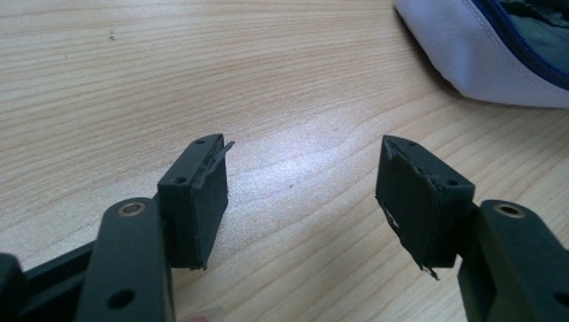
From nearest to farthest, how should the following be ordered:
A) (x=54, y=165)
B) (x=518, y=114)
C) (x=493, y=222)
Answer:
(x=493, y=222), (x=54, y=165), (x=518, y=114)

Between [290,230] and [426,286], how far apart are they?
61 mm

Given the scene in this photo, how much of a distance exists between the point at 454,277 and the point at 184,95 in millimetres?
140

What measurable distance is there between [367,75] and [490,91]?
2.76 inches

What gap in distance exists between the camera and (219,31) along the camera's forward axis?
0.150 m

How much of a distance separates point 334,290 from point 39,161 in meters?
0.115

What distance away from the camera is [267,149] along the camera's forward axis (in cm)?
12.7

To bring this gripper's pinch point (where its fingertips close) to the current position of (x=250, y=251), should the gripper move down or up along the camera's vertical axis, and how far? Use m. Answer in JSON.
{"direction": "down", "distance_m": 0.031}

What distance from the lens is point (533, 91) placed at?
0.155 m

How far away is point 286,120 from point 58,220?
94 mm

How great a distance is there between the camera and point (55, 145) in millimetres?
104

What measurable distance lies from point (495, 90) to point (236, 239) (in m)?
0.161

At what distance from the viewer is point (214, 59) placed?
0.461 feet

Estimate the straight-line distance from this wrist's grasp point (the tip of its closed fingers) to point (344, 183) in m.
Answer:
0.026

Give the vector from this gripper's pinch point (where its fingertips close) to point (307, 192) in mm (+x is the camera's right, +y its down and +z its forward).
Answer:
(0, 11, 12)

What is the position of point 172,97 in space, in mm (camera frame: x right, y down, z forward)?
(-48, -28, 126)

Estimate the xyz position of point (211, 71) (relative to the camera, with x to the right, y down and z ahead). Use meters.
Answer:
(-0.035, -0.042, 0.137)

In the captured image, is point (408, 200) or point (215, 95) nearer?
point (408, 200)

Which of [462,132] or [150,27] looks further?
[462,132]

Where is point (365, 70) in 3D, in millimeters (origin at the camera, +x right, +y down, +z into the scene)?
(47, -52, 168)

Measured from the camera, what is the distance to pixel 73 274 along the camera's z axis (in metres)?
0.061

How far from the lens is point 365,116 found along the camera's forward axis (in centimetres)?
15.2

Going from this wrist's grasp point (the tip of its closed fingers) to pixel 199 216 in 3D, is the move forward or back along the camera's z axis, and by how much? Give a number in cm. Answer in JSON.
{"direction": "back", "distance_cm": 4.0}

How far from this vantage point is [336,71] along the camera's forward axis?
0.525ft

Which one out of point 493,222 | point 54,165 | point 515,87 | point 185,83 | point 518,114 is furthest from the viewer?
point 518,114

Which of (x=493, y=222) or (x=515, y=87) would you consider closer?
(x=493, y=222)

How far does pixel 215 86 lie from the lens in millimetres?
134
